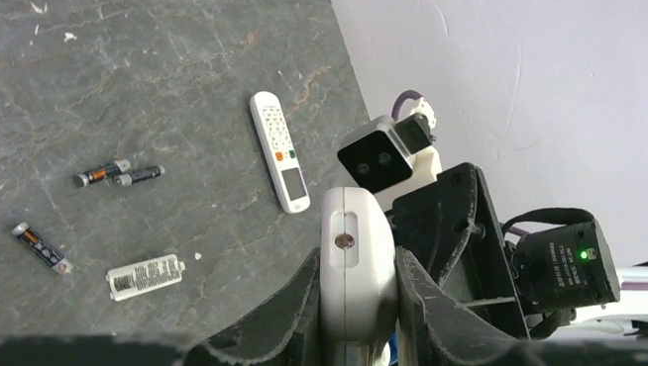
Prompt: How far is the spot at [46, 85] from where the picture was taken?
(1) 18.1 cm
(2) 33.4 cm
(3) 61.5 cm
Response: (2)

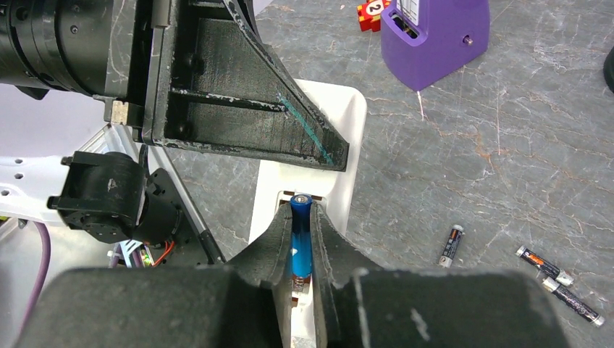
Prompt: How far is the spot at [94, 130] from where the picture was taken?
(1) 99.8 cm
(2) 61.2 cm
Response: (2)

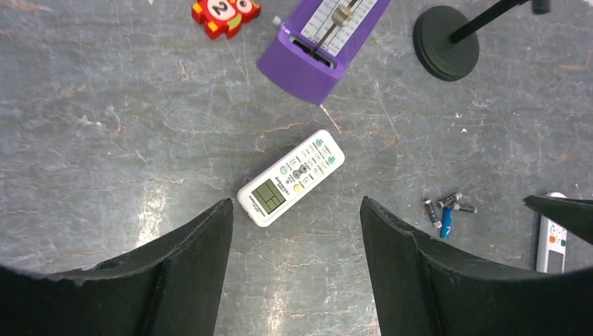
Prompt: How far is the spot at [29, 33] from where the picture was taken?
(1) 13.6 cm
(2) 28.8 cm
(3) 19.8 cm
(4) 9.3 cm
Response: (2)

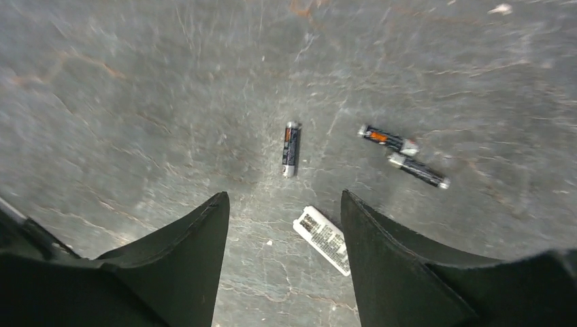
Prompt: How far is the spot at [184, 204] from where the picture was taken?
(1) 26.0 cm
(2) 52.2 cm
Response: (1)

